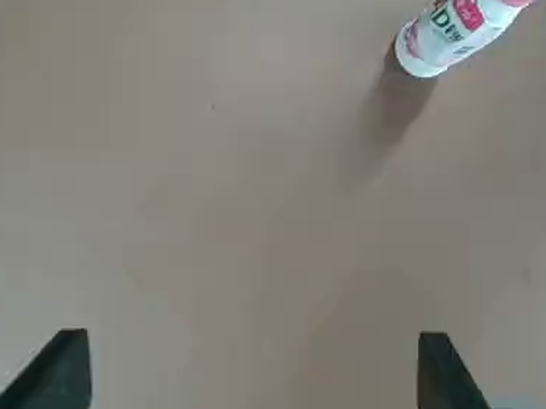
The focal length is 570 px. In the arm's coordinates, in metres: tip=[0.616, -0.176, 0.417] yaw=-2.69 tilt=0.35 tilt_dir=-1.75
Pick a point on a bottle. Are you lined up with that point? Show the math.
Bottle: at (452, 31)
Going straight down, the gripper lands at: (197, 273)
Error right in the image ≈ 0.224 m
Error up in the image ≈ 0.225 m
Image right, in the arm's axes = (cos(yaw), sin(yaw)) = (cos(-2.69), sin(-2.69)) = (-0.900, -0.436)
Image up, in the arm's axes = (-sin(yaw), cos(yaw)) = (0.436, -0.900)
Move = error right × image right + error up × image up = 0.224 × (-0.900, -0.436) + 0.225 × (0.436, -0.900) = (-0.103, -0.300) m
Goal = tip + move = (0.616, -0.176) + (-0.103, -0.300) = (0.513, -0.476) m
Distance to move = √((-0.103)² + (-0.300)²) = 0.317 m
Lined up (within 0.02 m)? 0.317 ≥ 0.02, so no
